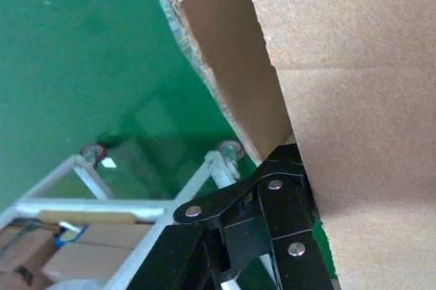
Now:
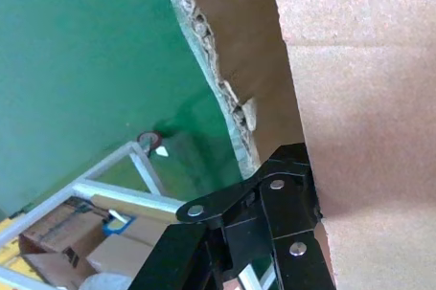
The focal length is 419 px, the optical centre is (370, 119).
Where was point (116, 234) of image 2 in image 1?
[70, 243]
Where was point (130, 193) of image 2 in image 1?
[80, 203]
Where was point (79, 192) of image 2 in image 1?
[23, 212]
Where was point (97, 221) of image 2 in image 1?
[47, 236]
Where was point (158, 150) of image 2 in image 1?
[104, 162]
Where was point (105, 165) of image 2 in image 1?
[48, 182]
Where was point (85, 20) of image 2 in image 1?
[7, 33]
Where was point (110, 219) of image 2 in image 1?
[62, 231]
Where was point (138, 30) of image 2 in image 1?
[67, 36]
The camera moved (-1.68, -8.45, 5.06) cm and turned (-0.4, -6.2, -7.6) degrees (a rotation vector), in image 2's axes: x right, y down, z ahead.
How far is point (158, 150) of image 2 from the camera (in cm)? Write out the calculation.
In image 1: (104, 162)
Lens distortion: small
Without the rotation = (104, 162) rotated by (0.4, 6.2, 7.6) degrees = (161, 126)
Parallax in y = 126 - 150 = -24 px
Pixels from centre = 126 - 119 = 7 px
Depth = (focal length * move down - pixels from centre * move ahead) / parallax = (419 * (-8.45) - 7 * 5.06) / (-24) = (-3540.55 - 35.42) / (-24) = -3575.97 / (-24) = 149.0 cm
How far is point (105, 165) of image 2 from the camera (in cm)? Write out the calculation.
In image 1: (48, 182)
Lens distortion: small
Without the rotation = (48, 182) rotated by (0.4, 6.2, 7.6) degrees = (110, 137)
Parallax in y = 137 - 165 = -28 px
Pixels from centre = 137 - 119 = 18 px
Depth = (focal length * move down - pixels from centre * move ahead) / parallax = (419 * (-8.45) - 18 * 5.06) / (-28) = (-3540.55 - 91.08) / (-28) = -3631.63 / (-28) = 129.7 cm
